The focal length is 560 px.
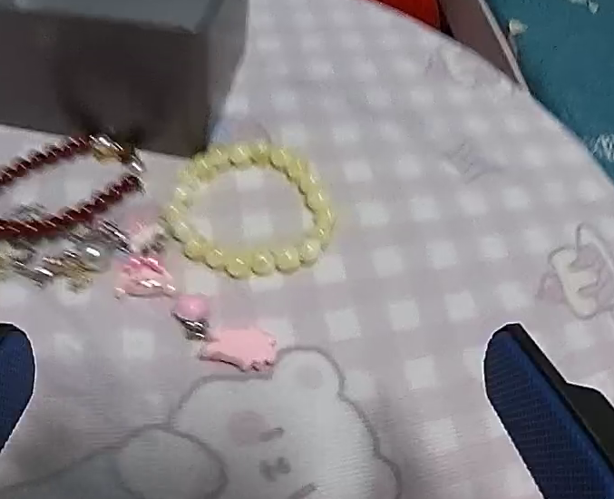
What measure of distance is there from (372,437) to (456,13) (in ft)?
3.535

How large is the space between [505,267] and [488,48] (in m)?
0.830

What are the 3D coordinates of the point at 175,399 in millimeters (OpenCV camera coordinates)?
(-42, 51, 178)

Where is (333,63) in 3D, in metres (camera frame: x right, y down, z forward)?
(0.015, -0.099, 0.290)

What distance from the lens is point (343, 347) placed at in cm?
19.8

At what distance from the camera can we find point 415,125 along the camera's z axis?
270 mm

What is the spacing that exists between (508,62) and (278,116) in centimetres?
73.5

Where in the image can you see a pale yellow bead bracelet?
(249, 209)

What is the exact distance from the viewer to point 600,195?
0.847ft

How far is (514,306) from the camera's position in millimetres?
216

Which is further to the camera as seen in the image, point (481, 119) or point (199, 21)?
point (481, 119)

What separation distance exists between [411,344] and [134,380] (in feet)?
0.322

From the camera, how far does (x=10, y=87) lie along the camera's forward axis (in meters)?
0.214

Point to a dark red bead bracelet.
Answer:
(54, 185)

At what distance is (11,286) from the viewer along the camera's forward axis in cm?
19.2

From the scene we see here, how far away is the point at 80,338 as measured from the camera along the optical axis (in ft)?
0.607

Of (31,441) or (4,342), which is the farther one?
(31,441)

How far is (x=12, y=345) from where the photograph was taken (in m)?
0.100

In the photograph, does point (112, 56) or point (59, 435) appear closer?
point (59, 435)
